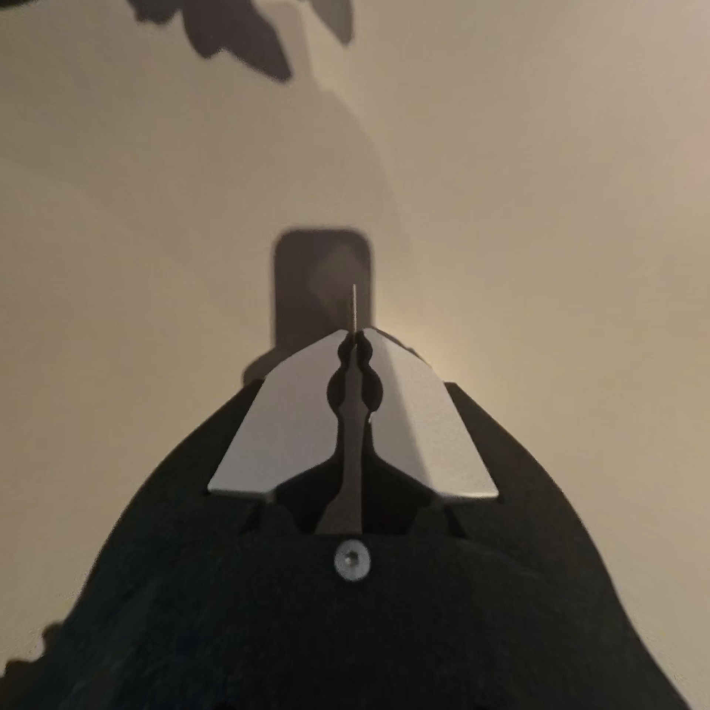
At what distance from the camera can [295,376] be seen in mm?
97

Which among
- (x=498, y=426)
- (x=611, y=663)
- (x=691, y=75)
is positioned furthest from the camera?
(x=691, y=75)

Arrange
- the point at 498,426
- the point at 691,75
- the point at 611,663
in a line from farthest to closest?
the point at 691,75
the point at 498,426
the point at 611,663

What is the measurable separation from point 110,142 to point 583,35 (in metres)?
0.234

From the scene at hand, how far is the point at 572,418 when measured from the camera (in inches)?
5.67

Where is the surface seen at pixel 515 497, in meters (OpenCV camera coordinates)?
(0.034, 0.030, 0.063)

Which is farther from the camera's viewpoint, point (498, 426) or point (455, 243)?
point (455, 243)

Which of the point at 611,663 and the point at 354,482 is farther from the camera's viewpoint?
the point at 354,482

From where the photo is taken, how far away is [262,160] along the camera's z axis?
14.6 centimetres

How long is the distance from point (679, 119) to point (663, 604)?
9.11 inches

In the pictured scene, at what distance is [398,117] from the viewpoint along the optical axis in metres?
0.144

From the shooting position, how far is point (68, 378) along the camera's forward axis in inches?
5.85

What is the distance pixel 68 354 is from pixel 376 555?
18.0 cm

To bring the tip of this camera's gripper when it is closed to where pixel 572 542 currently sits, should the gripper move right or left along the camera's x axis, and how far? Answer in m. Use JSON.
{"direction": "right", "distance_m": 0.041}

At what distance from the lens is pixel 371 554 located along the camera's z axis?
50 millimetres

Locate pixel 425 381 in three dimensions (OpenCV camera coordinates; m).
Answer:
(0.023, 0.008, 0.096)

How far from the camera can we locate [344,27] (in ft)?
0.471

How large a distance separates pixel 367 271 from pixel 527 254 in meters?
0.078

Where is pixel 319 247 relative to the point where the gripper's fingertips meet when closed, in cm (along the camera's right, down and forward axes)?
(-1.8, -4.3, 0.2)

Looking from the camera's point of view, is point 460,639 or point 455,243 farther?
point 455,243

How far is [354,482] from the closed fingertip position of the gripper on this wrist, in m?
0.072

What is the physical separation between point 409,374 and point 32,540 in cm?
20.6

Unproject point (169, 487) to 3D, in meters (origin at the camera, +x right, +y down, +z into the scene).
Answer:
(-0.040, 0.028, 0.064)

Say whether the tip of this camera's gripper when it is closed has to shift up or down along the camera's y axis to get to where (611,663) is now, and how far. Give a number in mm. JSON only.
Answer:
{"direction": "down", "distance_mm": 50}

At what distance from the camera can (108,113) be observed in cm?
14.6

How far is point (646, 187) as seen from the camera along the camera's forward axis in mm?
142

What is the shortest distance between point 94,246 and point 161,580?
16.7cm
